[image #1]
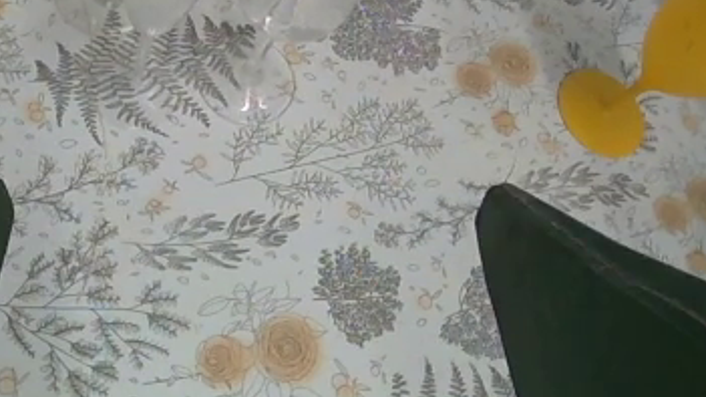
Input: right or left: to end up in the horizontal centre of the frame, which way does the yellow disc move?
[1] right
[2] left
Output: [2] left
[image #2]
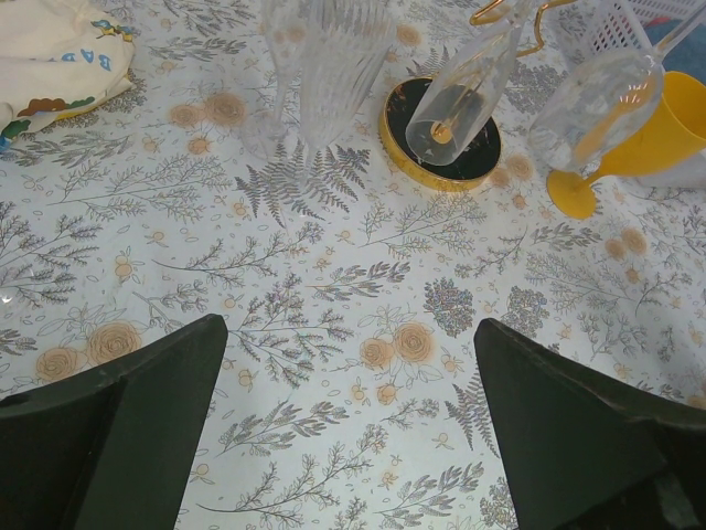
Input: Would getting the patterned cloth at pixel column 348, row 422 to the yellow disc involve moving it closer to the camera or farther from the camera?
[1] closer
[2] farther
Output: [2] farther
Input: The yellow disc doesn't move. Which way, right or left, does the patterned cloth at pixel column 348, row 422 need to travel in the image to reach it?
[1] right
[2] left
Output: [1] right
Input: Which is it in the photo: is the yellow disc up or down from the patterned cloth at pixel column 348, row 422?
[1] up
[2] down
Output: [1] up
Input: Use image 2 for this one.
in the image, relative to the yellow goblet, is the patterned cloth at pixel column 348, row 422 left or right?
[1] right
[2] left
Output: [2] left
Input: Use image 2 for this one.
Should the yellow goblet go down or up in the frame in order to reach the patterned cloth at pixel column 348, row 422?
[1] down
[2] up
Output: [1] down
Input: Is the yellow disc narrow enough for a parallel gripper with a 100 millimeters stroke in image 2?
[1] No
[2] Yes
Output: [2] Yes
